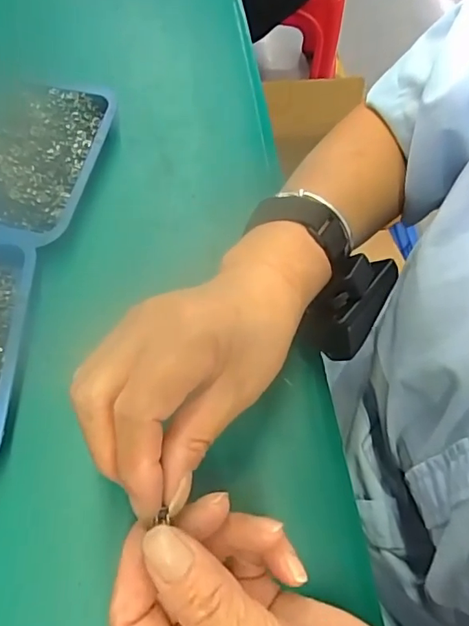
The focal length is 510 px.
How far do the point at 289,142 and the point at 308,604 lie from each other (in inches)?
34.17

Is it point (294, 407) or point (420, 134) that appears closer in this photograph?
point (420, 134)

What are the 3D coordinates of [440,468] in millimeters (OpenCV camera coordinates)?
(108, 79, 293)

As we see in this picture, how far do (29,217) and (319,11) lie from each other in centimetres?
101.8

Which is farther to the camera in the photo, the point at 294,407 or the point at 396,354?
the point at 294,407

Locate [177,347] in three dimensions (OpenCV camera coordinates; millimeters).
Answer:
(-23, 12, 200)

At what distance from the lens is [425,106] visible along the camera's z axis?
27.7 cm

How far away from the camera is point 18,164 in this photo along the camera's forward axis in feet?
1.122

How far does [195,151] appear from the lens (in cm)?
40.8

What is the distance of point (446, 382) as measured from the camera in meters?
0.272

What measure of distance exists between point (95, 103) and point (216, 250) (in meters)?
0.159

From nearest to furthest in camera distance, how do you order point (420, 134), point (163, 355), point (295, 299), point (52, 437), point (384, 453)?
point (163, 355), point (295, 299), point (420, 134), point (52, 437), point (384, 453)

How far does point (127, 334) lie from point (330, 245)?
0.139 m

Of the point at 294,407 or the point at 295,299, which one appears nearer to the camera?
the point at 295,299

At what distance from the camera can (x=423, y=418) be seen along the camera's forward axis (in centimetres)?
30.6

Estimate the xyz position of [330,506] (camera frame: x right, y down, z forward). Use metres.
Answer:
(0.058, 0.117, 0.343)

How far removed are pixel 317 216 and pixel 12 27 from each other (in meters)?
0.476

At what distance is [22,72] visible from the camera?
59.5cm

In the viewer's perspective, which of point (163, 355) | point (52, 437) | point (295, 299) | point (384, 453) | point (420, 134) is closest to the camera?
point (163, 355)

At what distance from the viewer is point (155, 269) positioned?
367mm

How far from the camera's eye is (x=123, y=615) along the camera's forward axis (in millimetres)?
201

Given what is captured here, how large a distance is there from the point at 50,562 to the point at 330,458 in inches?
7.10

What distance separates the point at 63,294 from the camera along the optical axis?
34.3 centimetres
